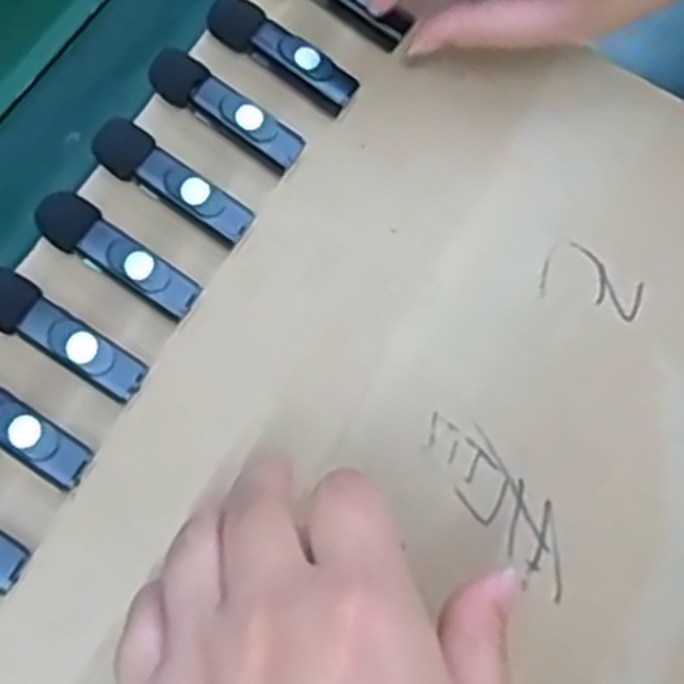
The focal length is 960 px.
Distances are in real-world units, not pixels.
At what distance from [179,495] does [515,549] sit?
0.361 feet

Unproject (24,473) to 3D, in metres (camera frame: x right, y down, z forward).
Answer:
(-0.103, 0.043, 0.311)

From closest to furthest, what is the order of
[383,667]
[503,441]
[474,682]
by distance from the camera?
[383,667] → [474,682] → [503,441]

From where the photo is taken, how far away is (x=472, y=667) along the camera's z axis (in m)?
0.259

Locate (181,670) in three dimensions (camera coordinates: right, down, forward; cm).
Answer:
(-3.9, 7.6, 23.9)

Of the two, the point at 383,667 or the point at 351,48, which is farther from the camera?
the point at 351,48

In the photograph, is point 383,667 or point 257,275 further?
point 257,275

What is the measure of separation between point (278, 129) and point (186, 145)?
3.7cm

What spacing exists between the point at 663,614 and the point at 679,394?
0.072 meters

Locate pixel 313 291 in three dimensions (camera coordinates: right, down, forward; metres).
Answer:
(-0.011, -0.019, 0.348)

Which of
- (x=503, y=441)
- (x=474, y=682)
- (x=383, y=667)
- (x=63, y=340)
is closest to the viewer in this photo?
(x=383, y=667)

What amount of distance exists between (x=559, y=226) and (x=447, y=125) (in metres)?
0.056

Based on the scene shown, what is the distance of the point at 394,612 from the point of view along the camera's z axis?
0.760 ft

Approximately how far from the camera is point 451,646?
0.865 ft

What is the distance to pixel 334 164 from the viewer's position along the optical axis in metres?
0.362

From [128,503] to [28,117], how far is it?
0.570 ft

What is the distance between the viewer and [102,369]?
0.317 m

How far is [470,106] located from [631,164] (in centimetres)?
6.4

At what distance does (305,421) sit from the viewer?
1.110ft

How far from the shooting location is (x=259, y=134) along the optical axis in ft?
1.133

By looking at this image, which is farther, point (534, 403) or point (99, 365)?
point (534, 403)

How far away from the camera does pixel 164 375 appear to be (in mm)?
331

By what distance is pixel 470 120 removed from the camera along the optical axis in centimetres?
37.7
